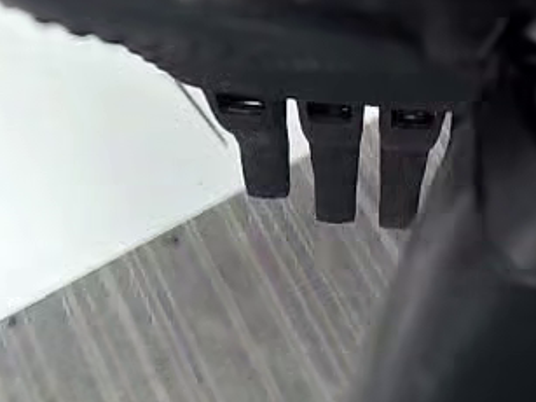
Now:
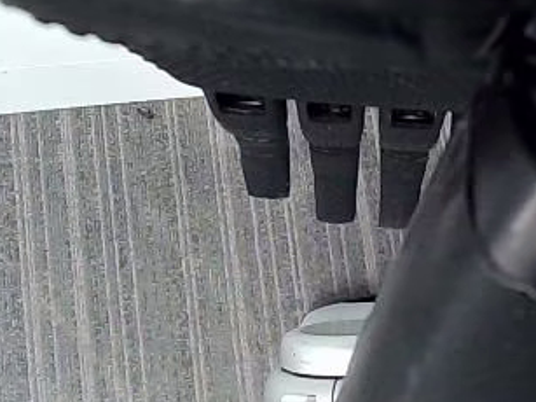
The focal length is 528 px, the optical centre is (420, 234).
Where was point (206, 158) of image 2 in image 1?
[238, 259]
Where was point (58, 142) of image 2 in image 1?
[107, 296]
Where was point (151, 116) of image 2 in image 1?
[176, 241]
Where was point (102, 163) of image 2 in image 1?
[150, 298]
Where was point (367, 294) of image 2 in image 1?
hidden
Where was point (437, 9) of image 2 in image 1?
on the gripper
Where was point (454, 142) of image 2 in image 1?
on the gripper
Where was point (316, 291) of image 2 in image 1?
hidden
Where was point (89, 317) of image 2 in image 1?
out of view
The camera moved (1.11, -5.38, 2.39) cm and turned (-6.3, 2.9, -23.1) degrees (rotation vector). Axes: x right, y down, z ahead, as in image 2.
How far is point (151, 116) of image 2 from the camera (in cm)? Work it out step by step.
In image 1: (176, 241)
Lens distortion: small
With the camera's turn undone = (176, 241) rotated by (6.3, -2.9, 23.1) degrees = (169, 78)
Disparity in y = 78 - 116 = -38 px
Pixels from centre = 78 - 234 = -156 px
Depth = (focal length × move down - pixels from centre × move ahead) / disparity = (528 × (-5.38) - (-156) × 2.39) / (-38) = (-2840.64 - (-372.84)) / (-38) = -2467.8 / (-38) = 64.9 cm
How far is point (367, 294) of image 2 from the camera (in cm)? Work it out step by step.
In image 1: hidden, so can't triangulate
Estimated depth ≈ 66.7 cm
